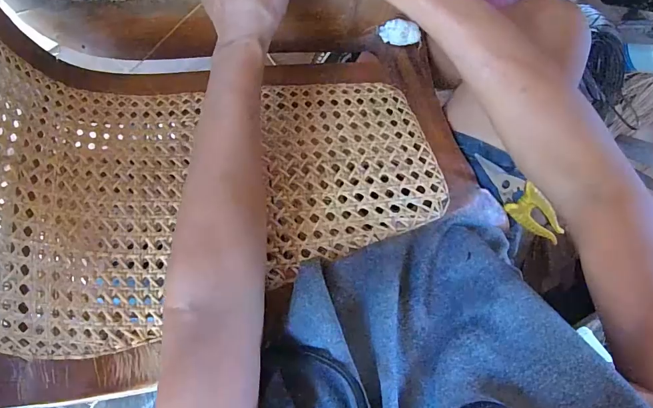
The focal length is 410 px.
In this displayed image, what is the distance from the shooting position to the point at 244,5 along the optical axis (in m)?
0.312

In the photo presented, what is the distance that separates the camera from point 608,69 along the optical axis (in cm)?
79.2

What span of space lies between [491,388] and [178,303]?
21.5 centimetres

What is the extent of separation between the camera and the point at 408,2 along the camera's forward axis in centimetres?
27.3

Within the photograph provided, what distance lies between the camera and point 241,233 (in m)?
0.300

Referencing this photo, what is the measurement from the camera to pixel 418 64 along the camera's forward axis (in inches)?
19.40

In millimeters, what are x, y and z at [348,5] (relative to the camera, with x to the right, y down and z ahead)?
(25, -237, 449)

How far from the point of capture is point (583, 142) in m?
0.254

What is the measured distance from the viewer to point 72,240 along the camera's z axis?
12.17 inches

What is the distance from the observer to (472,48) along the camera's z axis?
0.269 m

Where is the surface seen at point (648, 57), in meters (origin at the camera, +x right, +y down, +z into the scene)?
(0.874, -0.385, 0.801)

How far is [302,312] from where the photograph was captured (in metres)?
0.300

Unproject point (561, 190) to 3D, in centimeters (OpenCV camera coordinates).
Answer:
(18.1, -0.9, 27.9)

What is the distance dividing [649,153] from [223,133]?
3.890 ft
